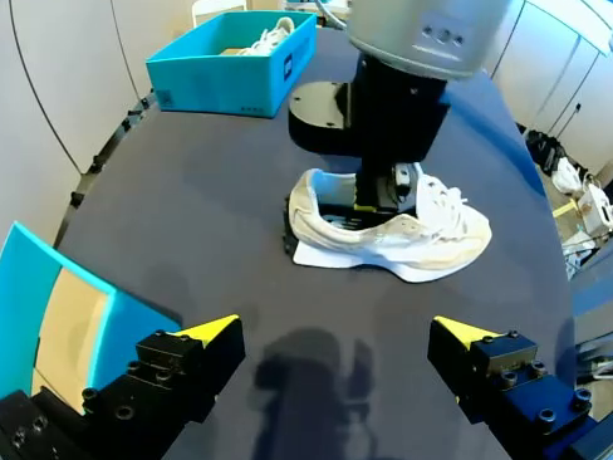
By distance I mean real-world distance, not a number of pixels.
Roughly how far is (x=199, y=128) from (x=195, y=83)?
3.82 inches

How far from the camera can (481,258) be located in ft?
1.145

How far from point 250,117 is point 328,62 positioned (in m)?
0.334

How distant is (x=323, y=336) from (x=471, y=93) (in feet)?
2.595

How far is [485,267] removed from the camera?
1.121ft

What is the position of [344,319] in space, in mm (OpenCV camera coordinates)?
(45, 110, 310)

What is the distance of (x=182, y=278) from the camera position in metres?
0.333

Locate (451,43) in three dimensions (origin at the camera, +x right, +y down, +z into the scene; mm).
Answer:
(70, -94, 94)

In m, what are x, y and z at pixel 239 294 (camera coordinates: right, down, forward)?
(-0.087, 0.082, 0.325)

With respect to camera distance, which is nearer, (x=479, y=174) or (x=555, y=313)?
(x=555, y=313)

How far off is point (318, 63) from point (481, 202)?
1.850 feet

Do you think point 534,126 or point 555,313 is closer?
point 555,313

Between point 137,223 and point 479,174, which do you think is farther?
point 479,174

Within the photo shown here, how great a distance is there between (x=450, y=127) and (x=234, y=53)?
2.171 ft

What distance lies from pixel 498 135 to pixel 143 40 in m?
2.429

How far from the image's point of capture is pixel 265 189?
409mm

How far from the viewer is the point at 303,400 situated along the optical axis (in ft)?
0.857

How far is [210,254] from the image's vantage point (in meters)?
0.352

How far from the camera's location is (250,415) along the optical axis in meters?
0.249

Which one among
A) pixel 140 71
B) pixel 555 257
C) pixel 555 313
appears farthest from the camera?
pixel 140 71

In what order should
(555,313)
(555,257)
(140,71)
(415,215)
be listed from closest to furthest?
1. (415,215)
2. (555,313)
3. (555,257)
4. (140,71)

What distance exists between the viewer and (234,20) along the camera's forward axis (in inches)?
23.93

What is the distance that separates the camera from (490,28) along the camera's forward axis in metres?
0.082
